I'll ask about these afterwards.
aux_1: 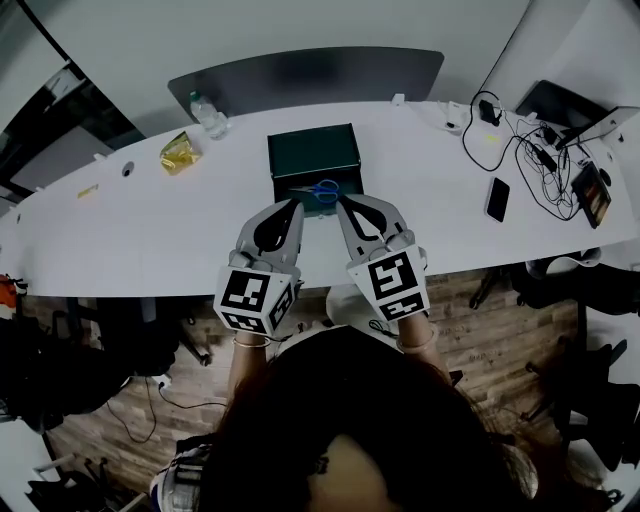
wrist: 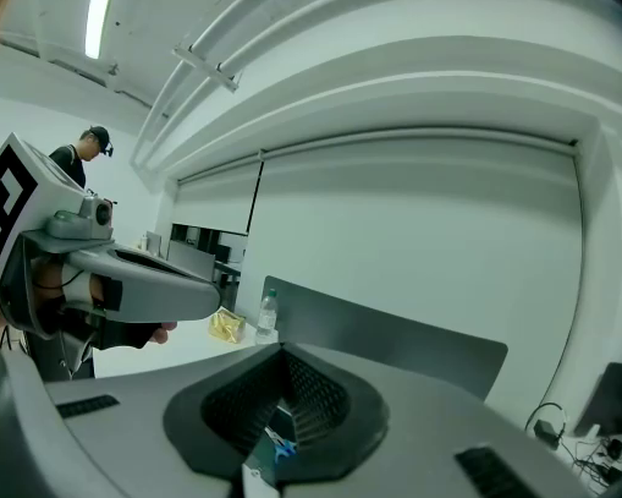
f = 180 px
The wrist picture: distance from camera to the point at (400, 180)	0.777 metres
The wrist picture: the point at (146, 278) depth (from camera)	0.082 metres
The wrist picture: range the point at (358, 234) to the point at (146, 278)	0.834 metres
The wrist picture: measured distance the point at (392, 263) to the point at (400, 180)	0.371 metres
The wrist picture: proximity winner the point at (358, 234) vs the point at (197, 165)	The point at (358, 234)
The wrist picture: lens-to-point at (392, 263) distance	0.754 metres
